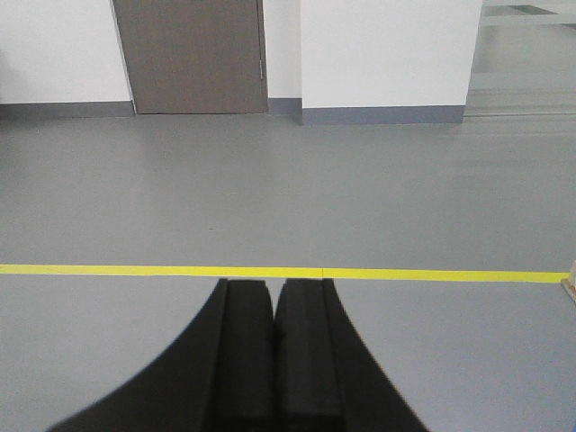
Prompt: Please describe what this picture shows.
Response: The picture shows a largely empty indoor space with a marked floor, white walls and a closed door in the background, and dark gripper fingers in the foreground.

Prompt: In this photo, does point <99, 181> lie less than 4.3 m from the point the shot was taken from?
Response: Yes.

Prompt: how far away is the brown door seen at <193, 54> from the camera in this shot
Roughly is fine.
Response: About 2.8 m.

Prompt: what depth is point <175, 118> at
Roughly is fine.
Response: About 3.0 m.

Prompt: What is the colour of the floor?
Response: The floor is grey.

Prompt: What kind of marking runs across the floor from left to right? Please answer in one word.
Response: Line

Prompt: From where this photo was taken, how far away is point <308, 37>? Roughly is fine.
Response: About 2.5 m.

